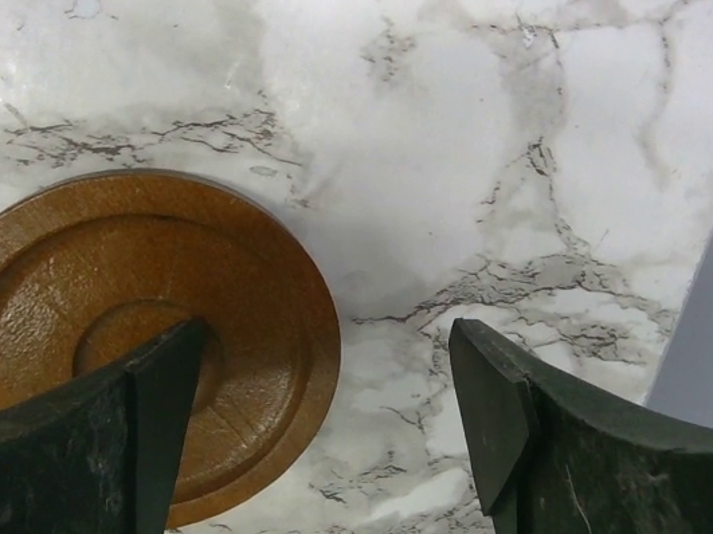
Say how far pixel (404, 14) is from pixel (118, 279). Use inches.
It's about 4.2 inches.

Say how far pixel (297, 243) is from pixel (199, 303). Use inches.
It's about 1.3 inches.

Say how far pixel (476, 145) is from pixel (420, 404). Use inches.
It's about 3.6 inches.

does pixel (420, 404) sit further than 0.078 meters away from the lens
yep

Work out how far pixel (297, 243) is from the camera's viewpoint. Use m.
The camera is 0.146 meters from pixel (297, 243).

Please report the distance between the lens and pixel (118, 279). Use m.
The camera is 0.139 meters from pixel (118, 279).

